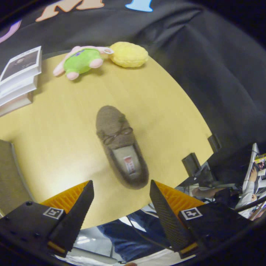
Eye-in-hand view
- Grasp planning: width of the brown moccasin shoe at (120, 146)?
(A) 5.3 inches
(B) 0.9 inches
(C) 2.9 inches
(D) 1.6 inches
- C
- Does the round yellow plush at (128, 54) or the bench at (61, 129) sit farther from the camera?
(A) the round yellow plush
(B) the bench
- A
- How much distance separates the camera from the brown moccasin shoe at (120, 146)?
(A) 13.6 inches
(B) 4.9 inches
(C) 6.9 inches
(D) 9.7 inches
- D
